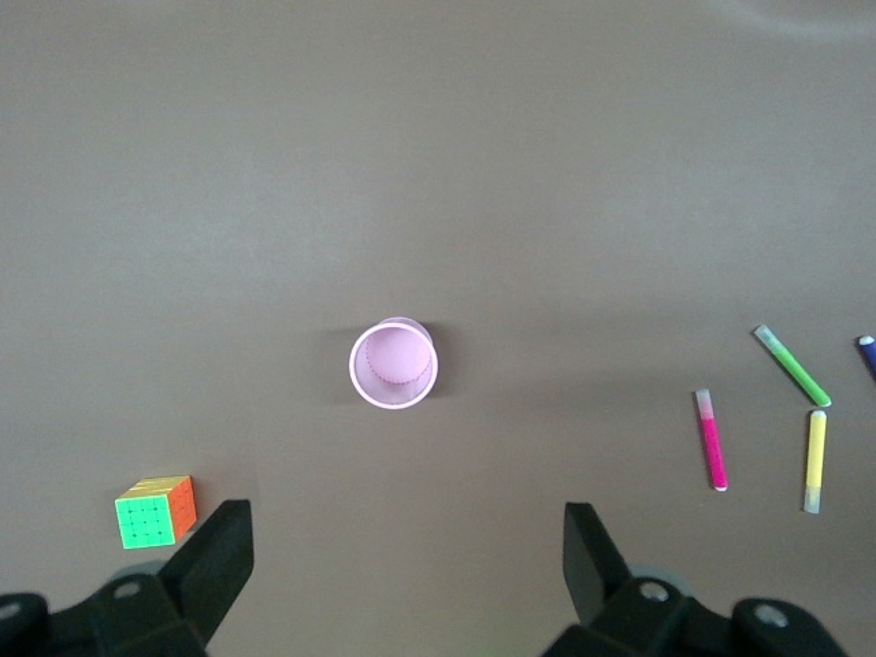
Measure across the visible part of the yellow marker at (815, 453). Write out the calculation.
Physical size ≈ 13.3 cm
Edges: (811, 512), (819, 411)
Apparent size = √((819 − 811)² + (512 − 411)²) = 101 px
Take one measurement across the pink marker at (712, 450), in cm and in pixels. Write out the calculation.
Physical size ≈ 13.2 cm
Edges: (702, 389), (720, 490)
Apparent size = √((720 − 702)² + (490 − 389)²) = 103 px
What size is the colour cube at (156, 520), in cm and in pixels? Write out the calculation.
Physical size ≈ 8.1 cm
Edges: (151, 478), (160, 544)
Apparent size = √((160 − 151)² + (544 − 478)²) = 67 px
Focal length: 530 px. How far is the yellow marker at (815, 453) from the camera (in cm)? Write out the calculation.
Depth = focal length × physical size ÷ apparent size = 530 × 13.3 ÷ 101 = 69.8 cm
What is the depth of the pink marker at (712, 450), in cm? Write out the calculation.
Depth = focal length × physical size ÷ apparent size = 530 × 13.2 ÷ 103 = 67.9 cm
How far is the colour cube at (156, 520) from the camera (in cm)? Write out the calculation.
Depth = focal length × physical size ÷ apparent size = 530 × 8.1 ÷ 67 = 64.1 cm
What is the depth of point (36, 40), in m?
0.58
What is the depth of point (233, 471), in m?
0.65
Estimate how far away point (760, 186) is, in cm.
62.7
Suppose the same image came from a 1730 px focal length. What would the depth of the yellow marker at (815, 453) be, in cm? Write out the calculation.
Depth = focal length × physical size ÷ apparent size = 1730 × 13.3 ÷ 101 = 227.8 cm
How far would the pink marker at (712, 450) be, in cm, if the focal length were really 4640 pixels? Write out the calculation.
Depth = focal length × physical size ÷ apparent size = 4640 × 13.2 ÷ 103 = 594.6 cm
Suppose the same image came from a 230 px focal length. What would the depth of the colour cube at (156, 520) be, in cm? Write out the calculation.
Depth = focal length × physical size ÷ apparent size = 230 × 8.1 ÷ 67 = 27.8 cm
